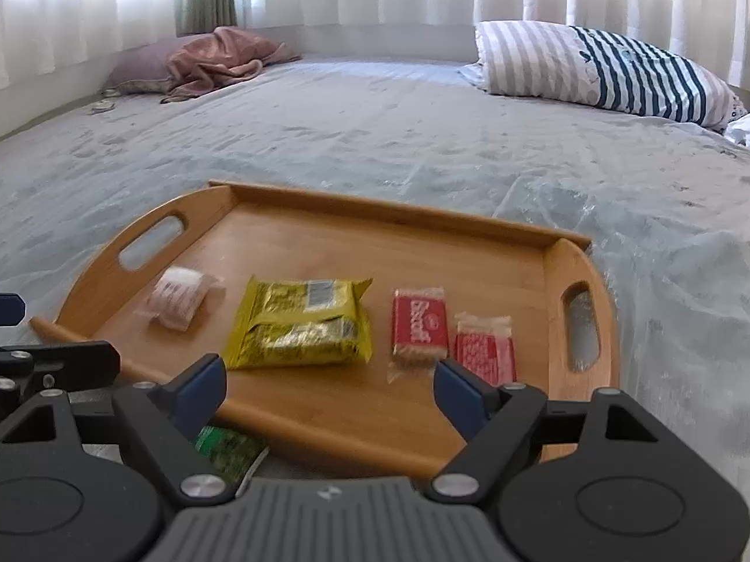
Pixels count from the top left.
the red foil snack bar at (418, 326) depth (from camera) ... 259 millimetres.
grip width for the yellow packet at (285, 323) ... 84 millimetres.
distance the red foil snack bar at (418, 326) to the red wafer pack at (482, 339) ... 41 millimetres.
